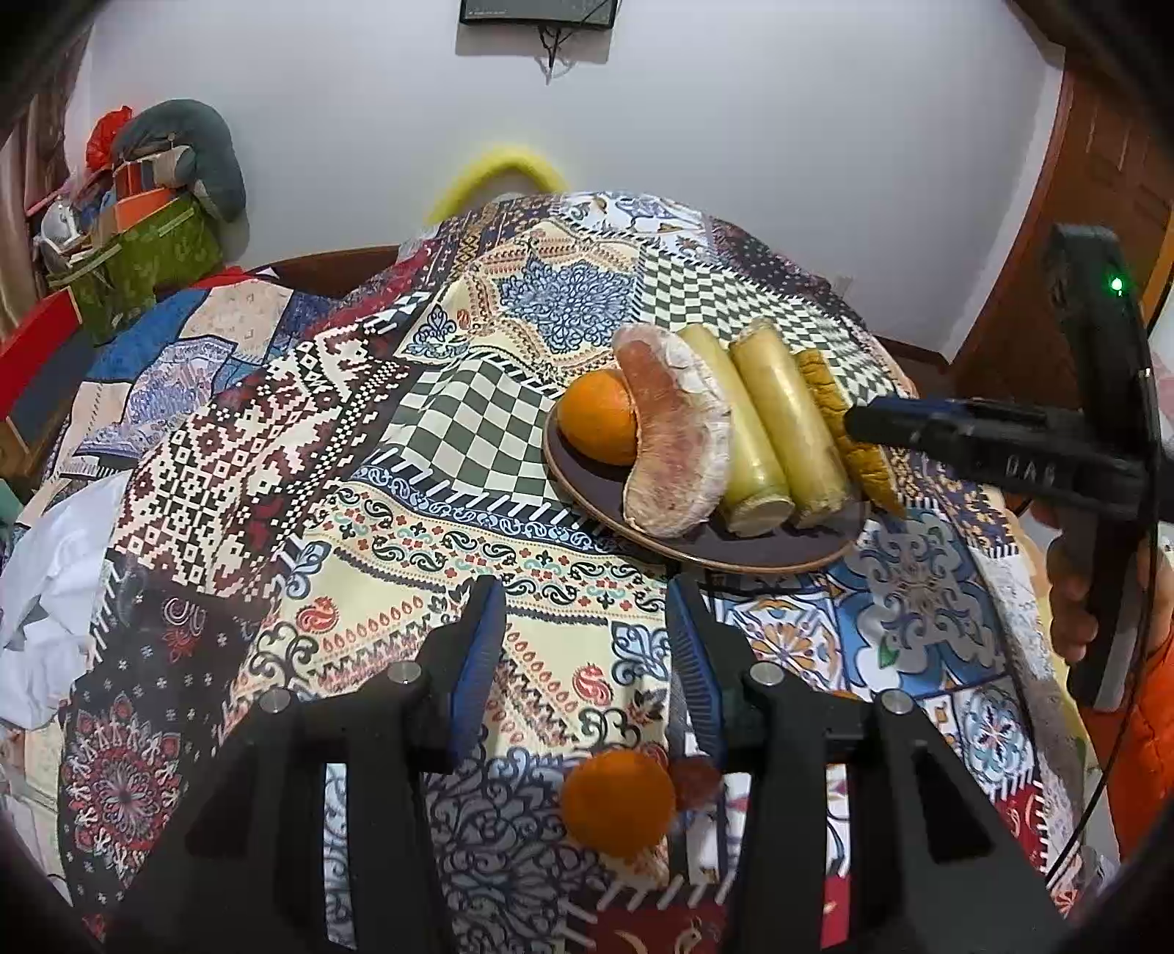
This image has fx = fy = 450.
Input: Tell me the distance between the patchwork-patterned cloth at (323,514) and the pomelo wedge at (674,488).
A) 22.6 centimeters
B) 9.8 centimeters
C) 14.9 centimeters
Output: C
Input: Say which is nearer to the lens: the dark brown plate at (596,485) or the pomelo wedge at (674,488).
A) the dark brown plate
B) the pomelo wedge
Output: B
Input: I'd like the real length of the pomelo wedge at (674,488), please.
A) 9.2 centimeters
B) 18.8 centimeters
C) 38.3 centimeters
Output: A
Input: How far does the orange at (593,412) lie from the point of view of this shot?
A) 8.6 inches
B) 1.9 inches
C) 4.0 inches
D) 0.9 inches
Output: A
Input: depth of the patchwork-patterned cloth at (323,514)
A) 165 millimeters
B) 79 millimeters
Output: A
